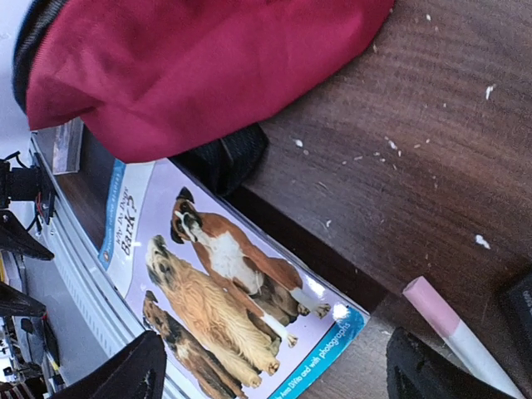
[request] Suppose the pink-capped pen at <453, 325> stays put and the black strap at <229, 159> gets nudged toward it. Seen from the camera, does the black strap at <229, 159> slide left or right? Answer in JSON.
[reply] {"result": "right"}
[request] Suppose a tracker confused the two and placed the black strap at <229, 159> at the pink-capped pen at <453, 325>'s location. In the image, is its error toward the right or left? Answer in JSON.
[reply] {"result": "right"}
